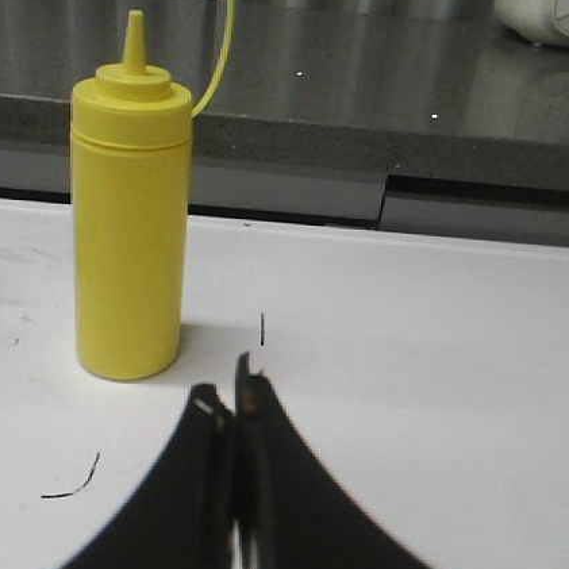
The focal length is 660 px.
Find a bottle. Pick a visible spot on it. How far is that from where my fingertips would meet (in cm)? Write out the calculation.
Where the fingertips would meet: at (237, 431), depth ≈ 11.7 cm
Bottle: at (133, 115), depth ≈ 31.4 cm
Forward = object depth - fingertip depth = 31.4 - 11.7 = 19.7 cm
Right of the fingertips ≈ -4.4 cm
Down from the fingertips ≈ -9.5 cm
Straight-line distance = sqrt(forward^2 + right^2 + down^2) = sqrt(19.7^2 + (-4.4)^2 + (-9.5)^2) = 22.3 cm
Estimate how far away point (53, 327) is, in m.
0.435
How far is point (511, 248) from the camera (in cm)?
58.7
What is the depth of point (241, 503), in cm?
9.5
